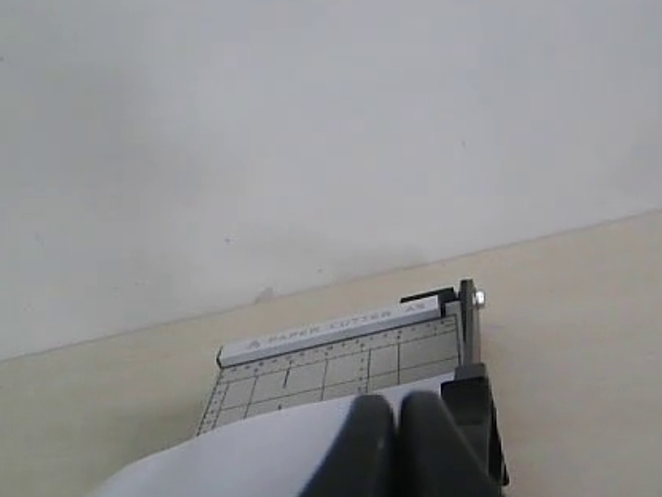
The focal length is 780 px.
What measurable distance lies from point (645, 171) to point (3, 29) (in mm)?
518

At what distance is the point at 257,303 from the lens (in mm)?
730

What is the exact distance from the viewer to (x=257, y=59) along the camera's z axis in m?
0.617

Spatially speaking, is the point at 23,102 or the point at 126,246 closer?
the point at 23,102

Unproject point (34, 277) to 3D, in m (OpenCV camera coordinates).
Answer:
(-0.269, 0.027, 0.747)

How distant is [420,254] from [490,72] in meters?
0.173

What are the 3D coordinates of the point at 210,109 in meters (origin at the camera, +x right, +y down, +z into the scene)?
(-0.096, -0.112, 0.644)

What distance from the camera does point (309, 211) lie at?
0.679 metres

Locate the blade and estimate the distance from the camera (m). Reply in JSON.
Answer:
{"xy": [470, 403], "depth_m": 0.418}

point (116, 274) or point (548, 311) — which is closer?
point (548, 311)

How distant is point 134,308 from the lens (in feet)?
2.466

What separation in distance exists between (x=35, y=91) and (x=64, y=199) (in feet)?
0.316

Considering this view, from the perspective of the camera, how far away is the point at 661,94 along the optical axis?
0.590 metres

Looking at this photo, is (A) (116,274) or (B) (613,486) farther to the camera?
(A) (116,274)

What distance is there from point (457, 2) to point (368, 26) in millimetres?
69

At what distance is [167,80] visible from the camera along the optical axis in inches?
25.04

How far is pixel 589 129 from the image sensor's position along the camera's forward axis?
61.1 centimetres

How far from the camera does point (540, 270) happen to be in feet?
2.022
